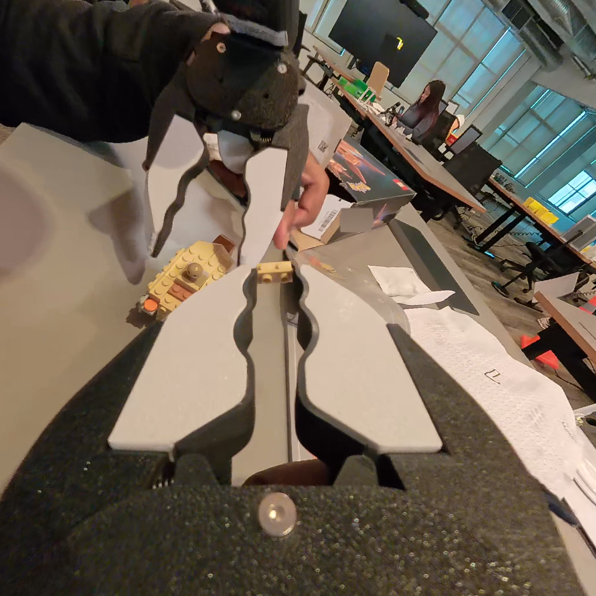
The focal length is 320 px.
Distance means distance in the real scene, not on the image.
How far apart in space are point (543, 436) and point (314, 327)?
36.6 centimetres

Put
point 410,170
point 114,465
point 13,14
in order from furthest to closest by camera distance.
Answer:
point 410,170, point 13,14, point 114,465

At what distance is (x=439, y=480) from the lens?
0.061 meters

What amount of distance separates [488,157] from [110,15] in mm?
3591

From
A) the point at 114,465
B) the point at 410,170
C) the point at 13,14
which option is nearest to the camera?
the point at 114,465

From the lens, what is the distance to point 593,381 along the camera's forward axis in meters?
1.435

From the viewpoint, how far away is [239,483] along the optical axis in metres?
0.192

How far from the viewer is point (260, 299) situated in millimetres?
309

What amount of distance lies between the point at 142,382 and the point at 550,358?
3850 mm

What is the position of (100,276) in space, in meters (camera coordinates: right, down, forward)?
(-0.148, -0.016, 0.229)

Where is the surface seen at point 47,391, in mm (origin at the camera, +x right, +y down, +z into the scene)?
(-137, 51, 166)

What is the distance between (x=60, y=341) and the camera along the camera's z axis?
18.5 centimetres

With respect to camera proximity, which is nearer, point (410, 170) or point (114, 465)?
point (114, 465)

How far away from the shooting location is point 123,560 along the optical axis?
44mm

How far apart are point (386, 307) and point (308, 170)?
6.42 inches

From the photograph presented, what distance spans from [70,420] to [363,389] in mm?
64

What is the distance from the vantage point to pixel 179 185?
0.207m

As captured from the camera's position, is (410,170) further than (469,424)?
Yes

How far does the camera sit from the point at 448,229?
4.681 m

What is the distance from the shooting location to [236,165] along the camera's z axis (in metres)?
0.241

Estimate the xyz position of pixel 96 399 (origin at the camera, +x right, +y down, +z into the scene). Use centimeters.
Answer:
(-4.5, 2.2, 6.8)

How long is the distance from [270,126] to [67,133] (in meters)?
0.247
